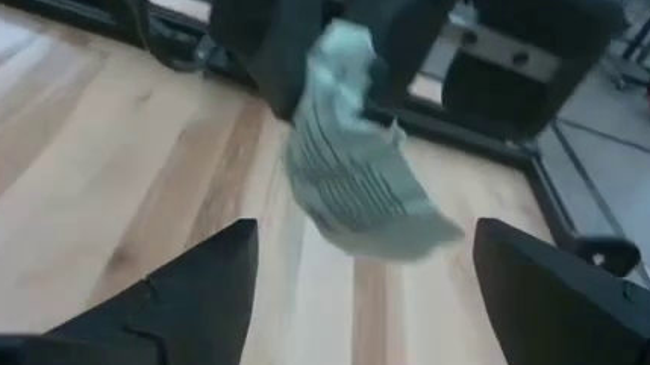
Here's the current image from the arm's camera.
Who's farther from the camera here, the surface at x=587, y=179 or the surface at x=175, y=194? surface at x=587, y=179
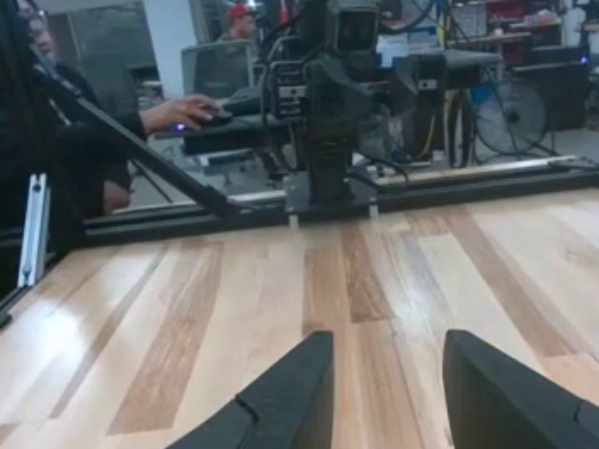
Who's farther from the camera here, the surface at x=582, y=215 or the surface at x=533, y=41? surface at x=533, y=41
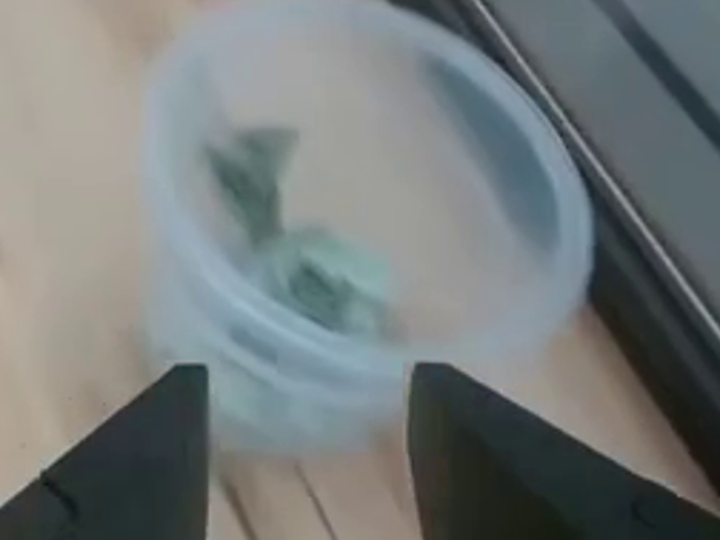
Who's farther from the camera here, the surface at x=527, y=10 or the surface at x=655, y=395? surface at x=527, y=10
